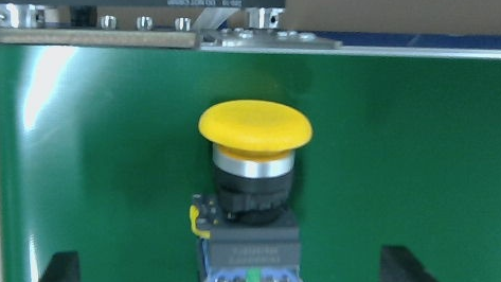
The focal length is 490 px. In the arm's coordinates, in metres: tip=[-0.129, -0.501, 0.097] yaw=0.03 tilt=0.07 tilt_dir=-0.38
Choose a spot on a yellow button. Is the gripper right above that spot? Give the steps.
Yellow button: pixel (255, 126)
Where the gripper would land: (219, 238)
Gap right in the image ≈ 0.014 m
Gap up in the image ≈ 0.039 m
Image right, in the arm's axes = (cos(yaw), sin(yaw)) = (cos(0.03), sin(0.03)) = (1.000, 0.030)
Image up, in the arm's axes = (-sin(yaw), cos(yaw)) = (-0.030, 1.000)
Move = gap right · image right + gap up · image up = 0.014 · (1.000, 0.030) + 0.039 · (-0.030, 1.000) = (0.013, 0.039) m
Goal = tip + move = (-0.129, -0.501) + (0.013, 0.039) = (-0.116, -0.462) m
Distance to move = √(0.013² + 0.039²) = 0.041 m
Lined up (within 0.02 m)? 0.041 ≥ 0.02, so no
